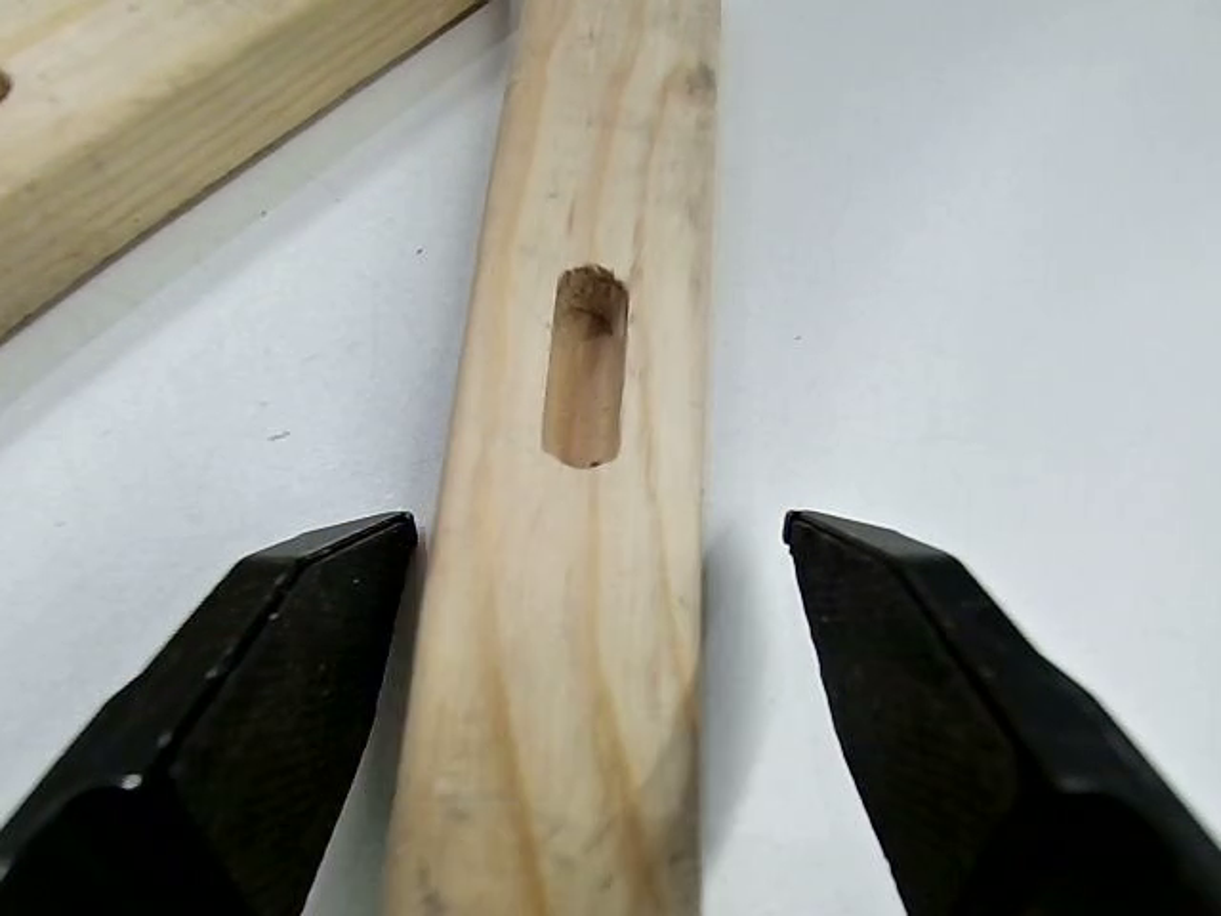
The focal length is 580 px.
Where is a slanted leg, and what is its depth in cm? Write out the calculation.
Position in the image: (582, 478)
Edge pixels: (447, 455), (702, 461)
Span in pixels = sqrt((702 - 447)**2 + (461 - 455)**2) = 255 px
Actual span ~ 3.6 cm
Depth = focal length * actual span / span in pixels = 580 * 3.6 / 255 = 8.2 cm
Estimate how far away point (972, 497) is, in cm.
11.7
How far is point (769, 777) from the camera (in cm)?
9.6
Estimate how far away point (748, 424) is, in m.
0.114
